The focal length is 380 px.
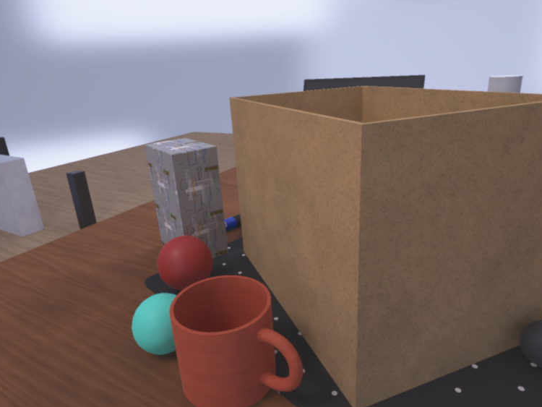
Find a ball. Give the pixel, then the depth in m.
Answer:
[184, 262], 0.435 m

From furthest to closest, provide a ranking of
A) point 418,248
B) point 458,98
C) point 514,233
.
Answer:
1. point 458,98
2. point 514,233
3. point 418,248

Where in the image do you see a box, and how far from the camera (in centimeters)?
(188, 191), 49.5 centimeters

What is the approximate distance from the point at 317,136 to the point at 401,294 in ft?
0.423

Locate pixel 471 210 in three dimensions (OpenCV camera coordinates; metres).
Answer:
(0.144, 0.005, 0.271)

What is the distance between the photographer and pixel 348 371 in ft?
0.956

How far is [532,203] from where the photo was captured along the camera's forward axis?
293 millimetres

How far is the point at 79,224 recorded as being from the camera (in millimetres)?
2626

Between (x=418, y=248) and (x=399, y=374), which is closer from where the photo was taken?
(x=418, y=248)

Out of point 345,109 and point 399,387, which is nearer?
point 399,387

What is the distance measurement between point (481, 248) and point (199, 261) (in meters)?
0.291

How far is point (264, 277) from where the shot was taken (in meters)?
0.473

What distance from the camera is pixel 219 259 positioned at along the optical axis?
53.9 cm

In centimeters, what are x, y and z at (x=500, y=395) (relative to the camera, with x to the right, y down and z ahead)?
(18.2, 15.2, 29.8)

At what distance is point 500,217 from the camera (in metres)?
0.284

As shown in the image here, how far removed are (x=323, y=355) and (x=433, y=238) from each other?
0.146 m

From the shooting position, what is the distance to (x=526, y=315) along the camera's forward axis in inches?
13.25

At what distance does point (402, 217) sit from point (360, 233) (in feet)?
0.107

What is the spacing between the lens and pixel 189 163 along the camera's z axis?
19.13 inches
